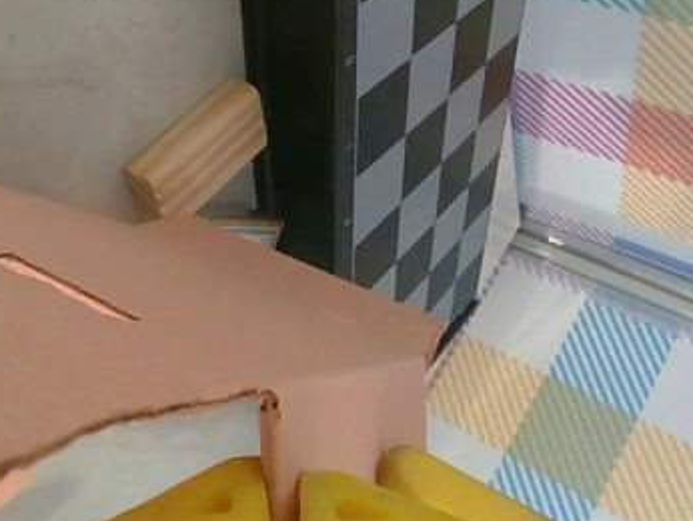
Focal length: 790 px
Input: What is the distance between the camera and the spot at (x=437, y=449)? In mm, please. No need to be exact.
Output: 775
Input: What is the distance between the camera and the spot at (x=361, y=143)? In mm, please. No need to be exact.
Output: 326
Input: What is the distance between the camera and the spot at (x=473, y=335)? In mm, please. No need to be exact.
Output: 816
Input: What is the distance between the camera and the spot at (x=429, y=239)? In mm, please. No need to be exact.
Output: 444
